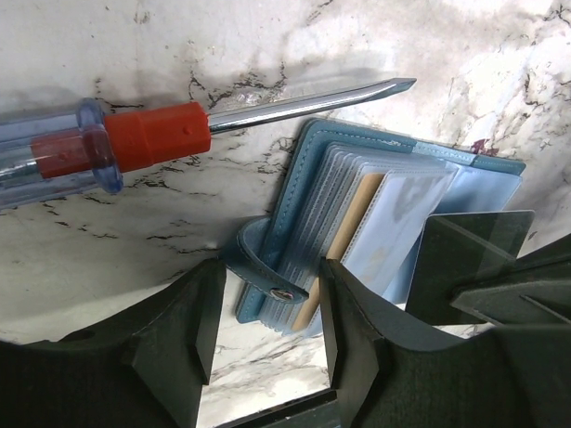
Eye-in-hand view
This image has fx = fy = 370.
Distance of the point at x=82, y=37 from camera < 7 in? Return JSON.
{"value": true}
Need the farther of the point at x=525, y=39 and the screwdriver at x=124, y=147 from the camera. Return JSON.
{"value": "point at x=525, y=39"}
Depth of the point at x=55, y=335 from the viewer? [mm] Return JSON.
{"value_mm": 135}
